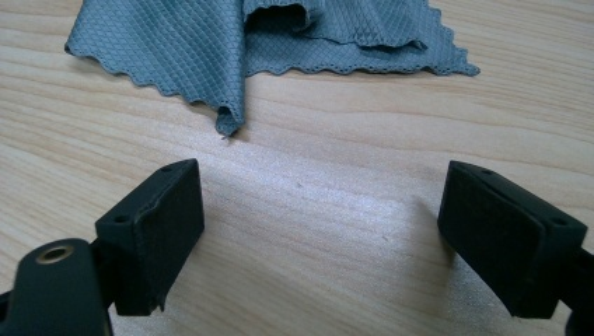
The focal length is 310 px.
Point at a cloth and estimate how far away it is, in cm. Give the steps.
Position in the image: (210, 42)
Endpoints: (104, 67), (477, 67)
Span in the image = 477 - 104 = 373 px
Physical span ≈ 16.1 cm
Depth = focal length · physical span / span in the image = 310 · 16.1 / 373 = 13.4 cm
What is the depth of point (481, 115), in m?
0.122
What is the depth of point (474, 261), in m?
0.076
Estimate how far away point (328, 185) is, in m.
0.107
